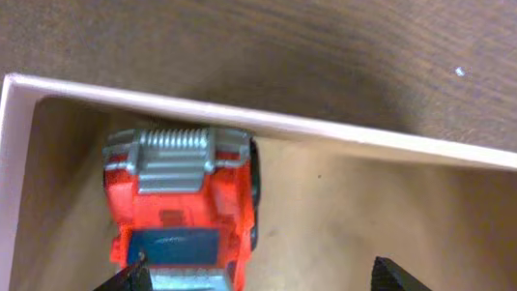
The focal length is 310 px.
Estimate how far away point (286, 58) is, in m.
0.193
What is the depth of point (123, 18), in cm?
19.1
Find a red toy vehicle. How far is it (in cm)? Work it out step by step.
Pixel: (182, 177)
Edge pixels: (182, 130), (182, 289)
Size in the image = 289 − 130 = 159 px
Physical size ≈ 5.7 cm
Distance = focal length × physical size ÷ size in the image = 310 × 5.7 ÷ 159 = 11.1 cm
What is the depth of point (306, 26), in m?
0.192
